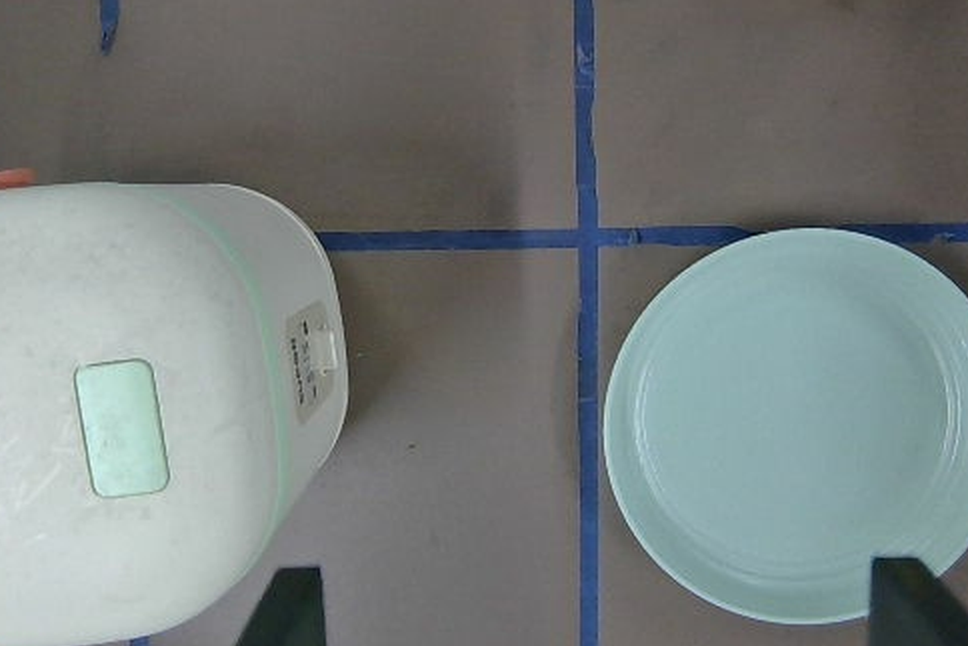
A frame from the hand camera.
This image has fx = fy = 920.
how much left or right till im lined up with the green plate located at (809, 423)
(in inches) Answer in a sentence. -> The left/right displacement of the green plate located at (809, 423) relative to the tool tip is 5.3 in right.
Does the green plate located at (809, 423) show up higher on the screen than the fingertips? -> Yes.
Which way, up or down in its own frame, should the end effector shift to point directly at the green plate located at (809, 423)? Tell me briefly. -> Move down.
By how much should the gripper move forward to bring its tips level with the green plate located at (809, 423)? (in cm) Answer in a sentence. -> Projected onto the approach axis, the distance from the fingertips to the green plate located at (809, 423) comes to 31.5 cm.
